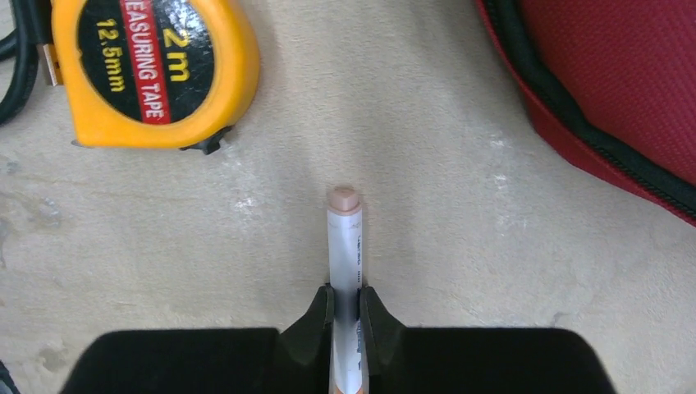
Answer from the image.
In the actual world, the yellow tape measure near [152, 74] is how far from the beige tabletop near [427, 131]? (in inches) 3.6 inches.
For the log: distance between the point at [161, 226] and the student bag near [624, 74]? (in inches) 6.1 inches.
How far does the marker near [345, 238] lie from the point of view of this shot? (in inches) 5.3 inches.
